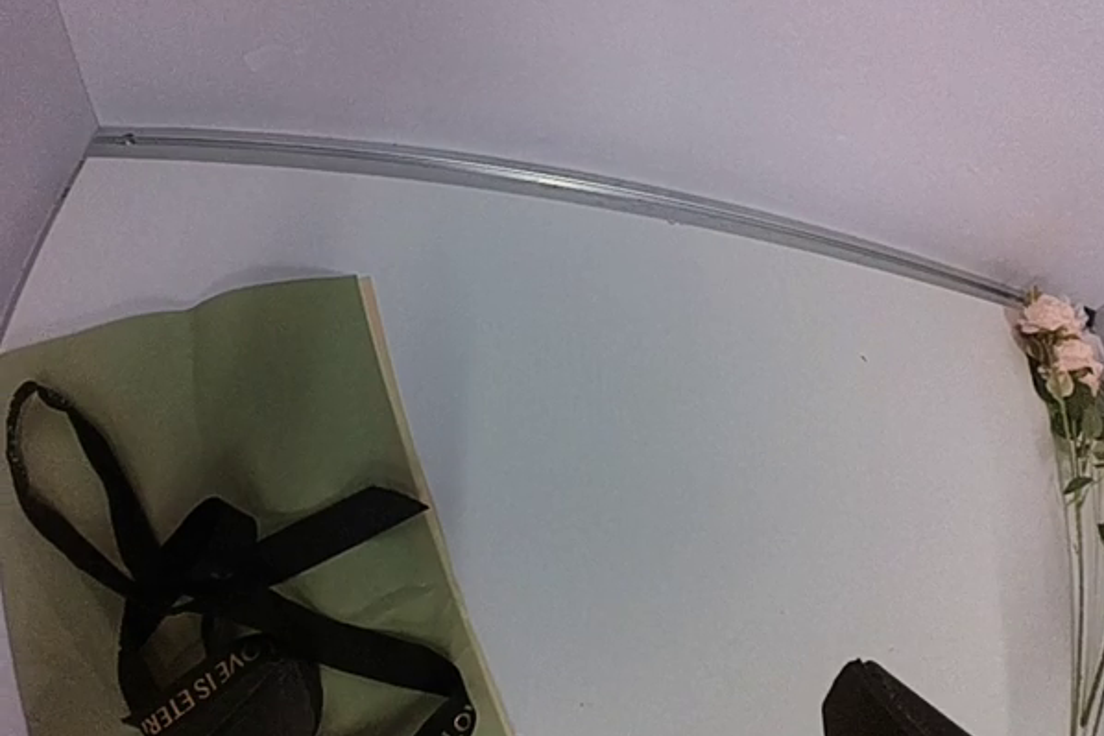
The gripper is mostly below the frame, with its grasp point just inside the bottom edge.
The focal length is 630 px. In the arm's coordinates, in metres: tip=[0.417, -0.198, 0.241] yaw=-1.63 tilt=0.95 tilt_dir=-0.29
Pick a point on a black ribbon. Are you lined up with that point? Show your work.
Black ribbon: pixel (211, 570)
Going straight down, the gripper lands at: (440, 683)
Offset right in the image ≈ -0.126 m
Offset up in the image ≈ 0.045 m
Image right, in the arm's axes = (cos(yaw), sin(yaw)) = (cos(-1.63), sin(-1.63)) = (-0.059, -0.998)
Image up, in the arm's axes = (-sin(yaw), cos(yaw)) = (0.998, -0.059)
Move = offset right × image right + offset up × image up = -0.126 × (-0.059, -0.998) + 0.045 × (0.998, -0.059) = (0.052, 0.123) m
Target = tip + move = (0.417, -0.198) + (0.052, 0.123) = (0.469, -0.075) m
Distance to move = √(0.052² + 0.123²) = 0.134 m
Lined up (within 0.02 m)? 0.134 ≥ 0.02, so no
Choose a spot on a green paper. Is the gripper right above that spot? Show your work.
Green paper: pixel (248, 397)
Going straight down, the gripper lands at: (440, 683)
Offset right in the image ≈ -0.125 m
Offset up in the image ≈ 0.149 m
Image right, in the arm's axes = (cos(yaw), sin(yaw)) = (cos(-1.63), sin(-1.63)) = (-0.059, -0.998)
Image up, in the arm's axes = (-sin(yaw), cos(yaw)) = (0.998, -0.059)
Move = offset right × image right + offset up × image up = -0.125 × (-0.059, -0.998) + 0.149 × (0.998, -0.059) = (0.156, 0.116) m
Target = tip + move = (0.417, -0.198) + (0.156, 0.116) = (0.573, -0.082) m
Distance to move = √(0.156² + 0.116²) = 0.194 m
Lined up (within 0.02 m)? 0.194 ≥ 0.02, so no
